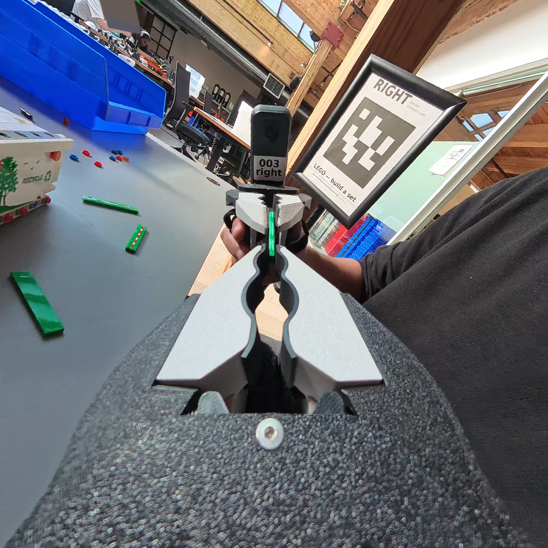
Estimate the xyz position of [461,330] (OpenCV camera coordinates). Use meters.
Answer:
(0.182, 0.055, 0.223)

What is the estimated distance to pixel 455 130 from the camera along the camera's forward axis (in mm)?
3388

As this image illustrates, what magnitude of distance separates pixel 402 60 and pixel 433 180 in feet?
7.419

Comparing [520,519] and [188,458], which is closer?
[188,458]

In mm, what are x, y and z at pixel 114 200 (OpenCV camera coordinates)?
(-174, -80, 250)

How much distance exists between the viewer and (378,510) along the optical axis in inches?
1.57

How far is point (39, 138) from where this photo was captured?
5.89 inches

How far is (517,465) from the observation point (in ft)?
0.500

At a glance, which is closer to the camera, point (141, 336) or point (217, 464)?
point (217, 464)

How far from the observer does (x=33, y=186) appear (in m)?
0.164

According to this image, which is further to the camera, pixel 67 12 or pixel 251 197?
pixel 67 12

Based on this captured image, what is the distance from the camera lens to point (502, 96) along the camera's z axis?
270.1 cm

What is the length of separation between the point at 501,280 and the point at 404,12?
75.6cm

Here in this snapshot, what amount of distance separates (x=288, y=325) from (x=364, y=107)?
2.128ft

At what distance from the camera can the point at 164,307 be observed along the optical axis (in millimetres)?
177

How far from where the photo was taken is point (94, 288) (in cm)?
15.7

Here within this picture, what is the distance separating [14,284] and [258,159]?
0.239 m
